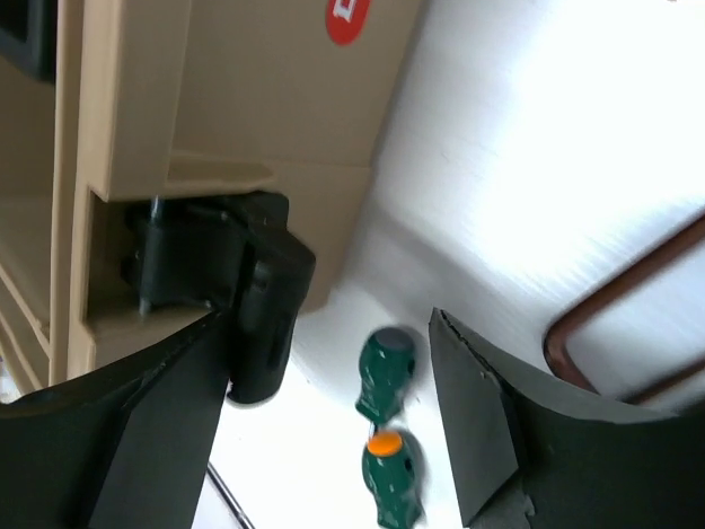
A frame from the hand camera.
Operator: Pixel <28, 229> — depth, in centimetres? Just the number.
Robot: 28.0
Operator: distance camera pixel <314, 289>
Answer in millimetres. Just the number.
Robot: 281
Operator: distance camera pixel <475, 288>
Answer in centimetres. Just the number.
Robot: 24.1
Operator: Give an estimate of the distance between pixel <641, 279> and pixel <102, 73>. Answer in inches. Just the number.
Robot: 8.3
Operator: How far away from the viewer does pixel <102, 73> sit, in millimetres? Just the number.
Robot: 115
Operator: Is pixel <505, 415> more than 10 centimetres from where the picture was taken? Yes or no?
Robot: no
